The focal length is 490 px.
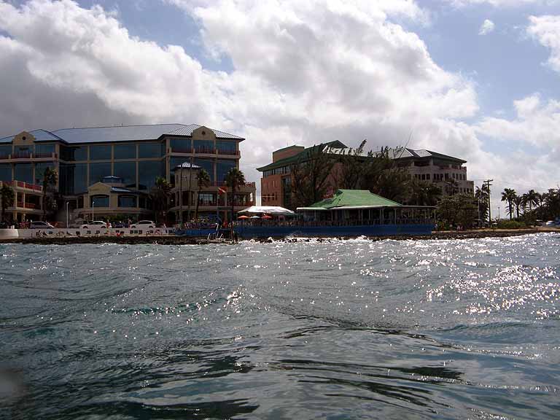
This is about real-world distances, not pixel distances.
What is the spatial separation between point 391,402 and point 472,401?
30.9 inches

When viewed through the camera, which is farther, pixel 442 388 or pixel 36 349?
pixel 36 349

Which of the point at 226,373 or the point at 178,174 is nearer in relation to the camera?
the point at 226,373

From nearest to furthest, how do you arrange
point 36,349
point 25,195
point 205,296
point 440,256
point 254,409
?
point 254,409 < point 36,349 < point 205,296 < point 440,256 < point 25,195

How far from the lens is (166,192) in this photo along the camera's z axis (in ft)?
215

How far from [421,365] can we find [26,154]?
251ft

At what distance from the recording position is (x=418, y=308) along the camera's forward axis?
9789 mm

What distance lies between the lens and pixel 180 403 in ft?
15.0

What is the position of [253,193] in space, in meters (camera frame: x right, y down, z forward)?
(-3.92, -2.42, 72.38)

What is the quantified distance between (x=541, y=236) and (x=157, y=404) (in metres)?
60.9

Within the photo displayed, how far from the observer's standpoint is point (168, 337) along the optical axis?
7.50m

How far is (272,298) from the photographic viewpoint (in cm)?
1088

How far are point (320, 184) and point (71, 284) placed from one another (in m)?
57.8

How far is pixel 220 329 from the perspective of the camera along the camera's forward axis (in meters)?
7.94

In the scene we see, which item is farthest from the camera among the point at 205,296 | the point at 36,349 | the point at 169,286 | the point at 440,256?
the point at 440,256

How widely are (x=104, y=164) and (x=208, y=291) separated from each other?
2621 inches

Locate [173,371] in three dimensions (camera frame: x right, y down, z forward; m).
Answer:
(-1.22, 1.86, 5.66)

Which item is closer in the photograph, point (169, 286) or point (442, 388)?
point (442, 388)

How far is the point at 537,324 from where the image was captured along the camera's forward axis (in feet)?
26.7

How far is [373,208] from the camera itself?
54.5 m

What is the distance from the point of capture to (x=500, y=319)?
28.1 feet

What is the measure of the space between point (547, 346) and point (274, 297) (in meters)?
5.71

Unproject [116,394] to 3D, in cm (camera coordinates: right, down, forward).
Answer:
(-165, 185, 494)
